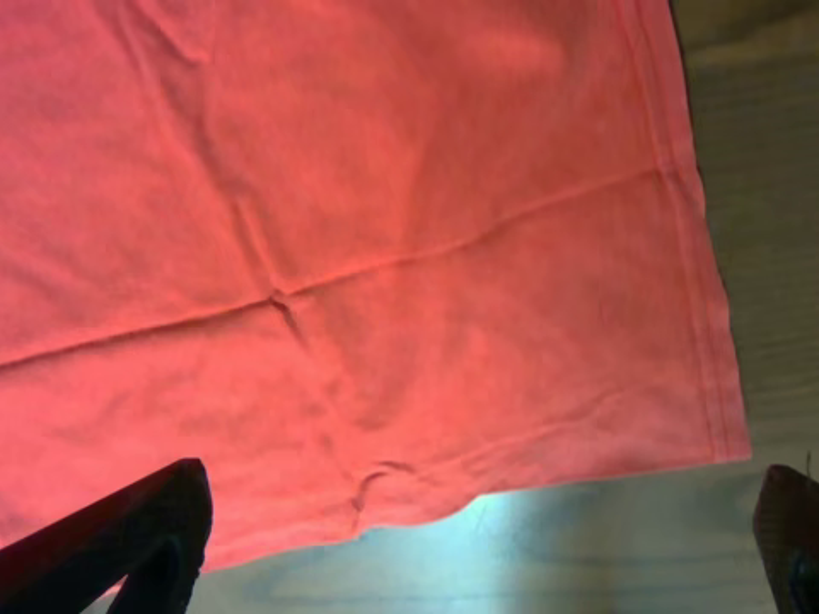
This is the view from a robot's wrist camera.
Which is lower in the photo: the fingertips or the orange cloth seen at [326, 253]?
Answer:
The fingertips
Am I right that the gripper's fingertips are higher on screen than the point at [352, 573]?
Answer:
Yes
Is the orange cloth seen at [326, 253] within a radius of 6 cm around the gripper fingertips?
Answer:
No
